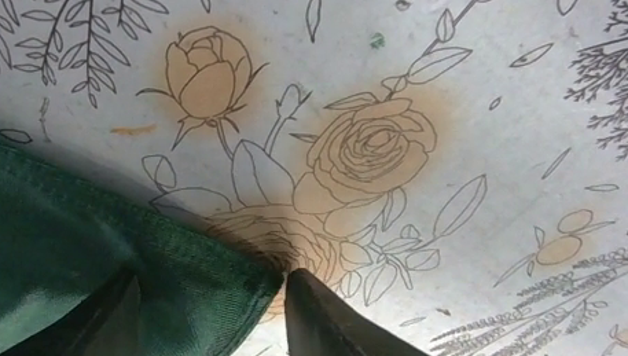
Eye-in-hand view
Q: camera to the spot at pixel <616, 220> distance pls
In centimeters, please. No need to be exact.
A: About 16 cm.
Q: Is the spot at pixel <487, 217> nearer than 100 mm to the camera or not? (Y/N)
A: N.
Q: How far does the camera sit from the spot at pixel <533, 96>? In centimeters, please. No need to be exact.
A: About 13 cm.
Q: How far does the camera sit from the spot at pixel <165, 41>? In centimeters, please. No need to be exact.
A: About 10 cm.
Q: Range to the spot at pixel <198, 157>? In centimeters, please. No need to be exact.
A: About 12 cm.
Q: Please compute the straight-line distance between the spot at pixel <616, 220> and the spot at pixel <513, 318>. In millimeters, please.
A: About 42 mm.
